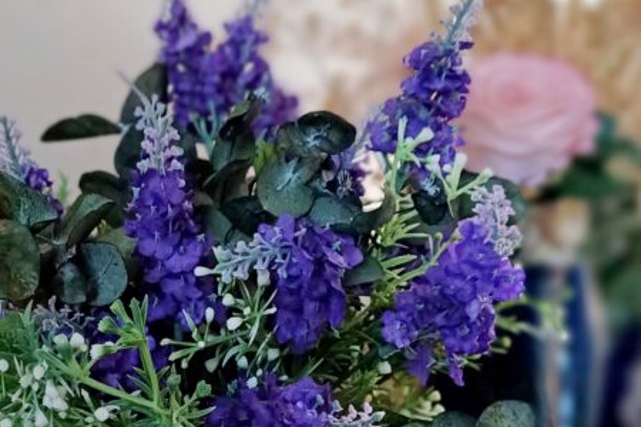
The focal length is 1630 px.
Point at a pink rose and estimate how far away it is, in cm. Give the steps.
Pixel: (527, 117)
Edge pixels: (462, 128), (596, 104)
Apparent span = √((596 − 462)² + (128 − 104)²) = 136 px
True span ≈ 8.8 cm
Depth = focal length × true span / apparent span = 1630 × 8.8 / 136 = 105.5 cm
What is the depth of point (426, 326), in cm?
69.8
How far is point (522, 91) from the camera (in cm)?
106.1
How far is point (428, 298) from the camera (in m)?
0.692
